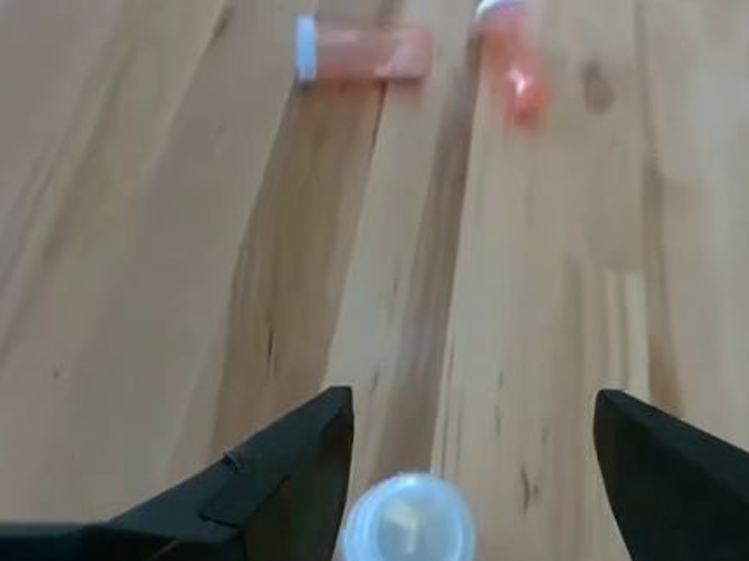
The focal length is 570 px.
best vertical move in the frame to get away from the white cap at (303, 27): down
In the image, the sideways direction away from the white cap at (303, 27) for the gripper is right.
